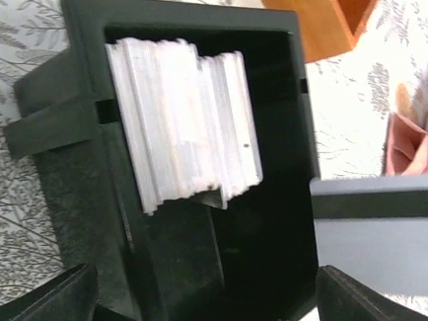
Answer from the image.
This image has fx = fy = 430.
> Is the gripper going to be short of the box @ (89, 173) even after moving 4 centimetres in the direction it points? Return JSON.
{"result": false}
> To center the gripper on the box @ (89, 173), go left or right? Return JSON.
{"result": "left"}
